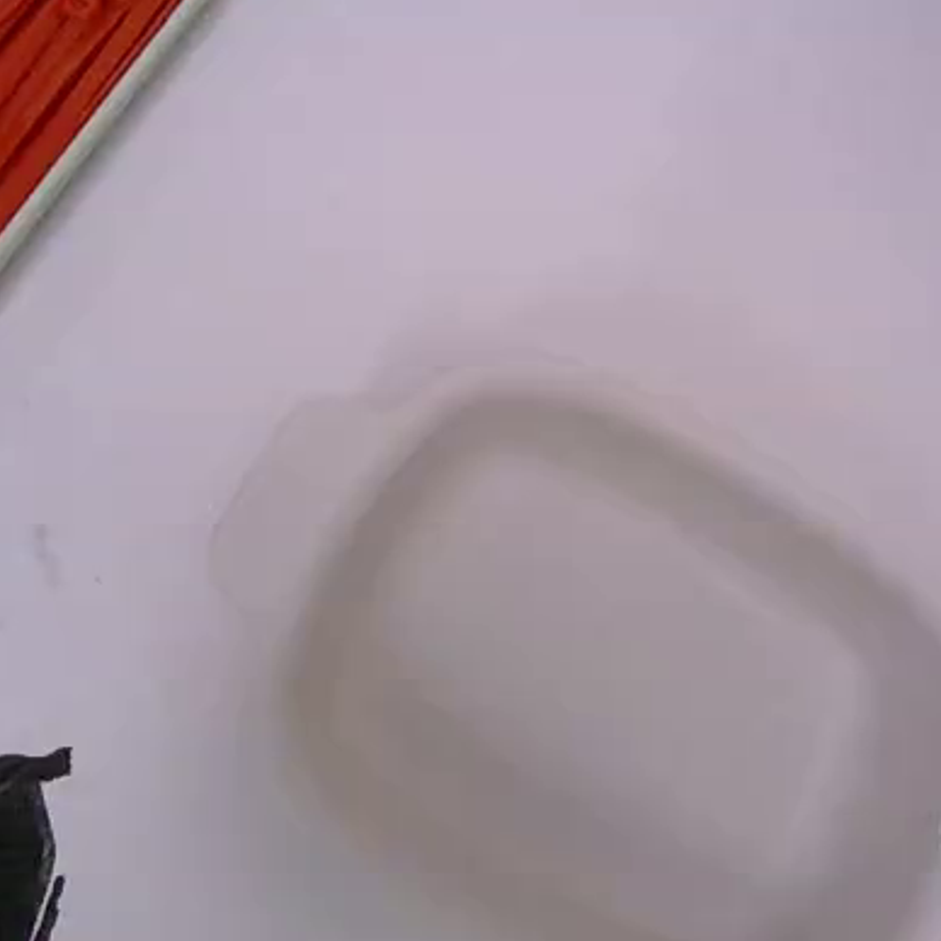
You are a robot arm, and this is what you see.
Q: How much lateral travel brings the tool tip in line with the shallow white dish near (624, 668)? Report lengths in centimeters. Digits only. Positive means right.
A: 3.5
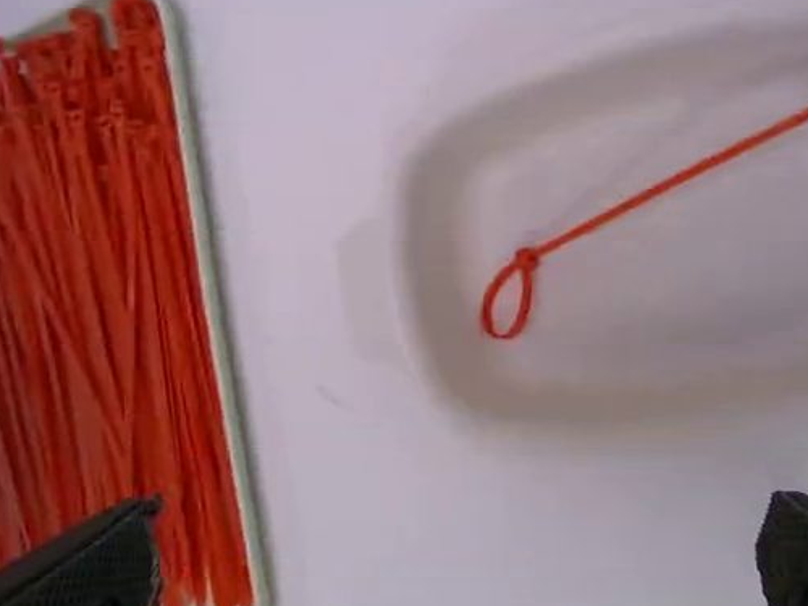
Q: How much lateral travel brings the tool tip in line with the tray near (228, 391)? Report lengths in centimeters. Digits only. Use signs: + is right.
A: -12.3
